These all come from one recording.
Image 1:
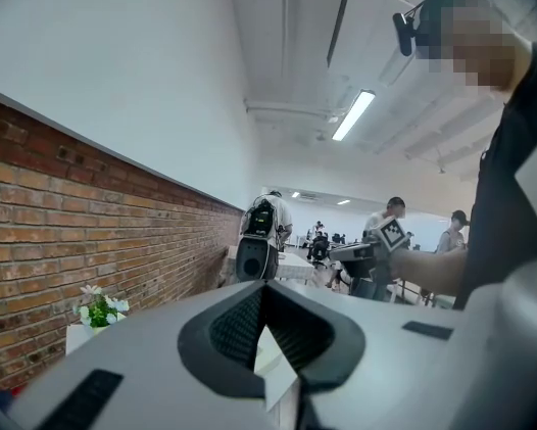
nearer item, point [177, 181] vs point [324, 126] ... point [177, 181]
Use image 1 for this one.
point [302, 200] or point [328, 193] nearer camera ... point [328, 193]
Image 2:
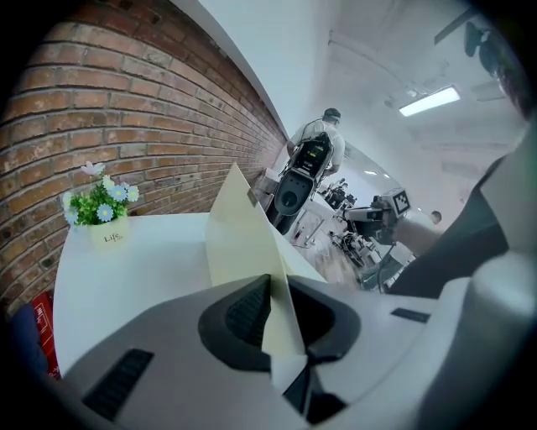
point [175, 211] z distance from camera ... 2.4 ft
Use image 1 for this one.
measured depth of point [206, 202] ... 5.2 ft
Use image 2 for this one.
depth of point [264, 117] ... 3.8 ft
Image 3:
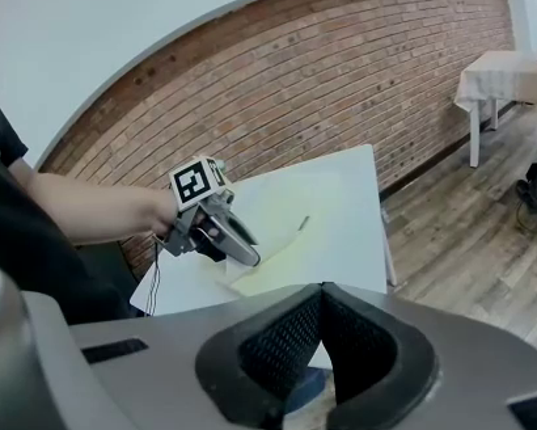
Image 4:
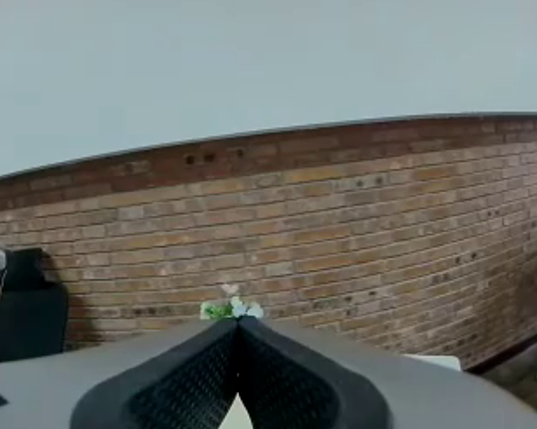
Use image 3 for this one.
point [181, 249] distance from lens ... 1.2 ft
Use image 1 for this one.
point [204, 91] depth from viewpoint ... 2.8 ft
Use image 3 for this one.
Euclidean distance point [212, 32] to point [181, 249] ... 3.1 ft
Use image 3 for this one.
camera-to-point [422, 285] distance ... 2.6 ft
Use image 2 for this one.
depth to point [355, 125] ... 7.3 ft
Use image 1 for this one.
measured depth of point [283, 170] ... 11.6 ft
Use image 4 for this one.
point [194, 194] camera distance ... 3.2 ft
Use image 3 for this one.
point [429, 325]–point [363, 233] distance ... 1.1 ft
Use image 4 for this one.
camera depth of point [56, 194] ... 3.0 ft
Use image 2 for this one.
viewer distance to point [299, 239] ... 7.4 ft
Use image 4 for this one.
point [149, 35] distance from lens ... 2.4 ft
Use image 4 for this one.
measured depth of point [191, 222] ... 3.2 ft
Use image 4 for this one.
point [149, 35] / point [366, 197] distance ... 3.3 ft
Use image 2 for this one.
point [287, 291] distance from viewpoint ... 0.3 ft
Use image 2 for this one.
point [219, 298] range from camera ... 0.2 ft
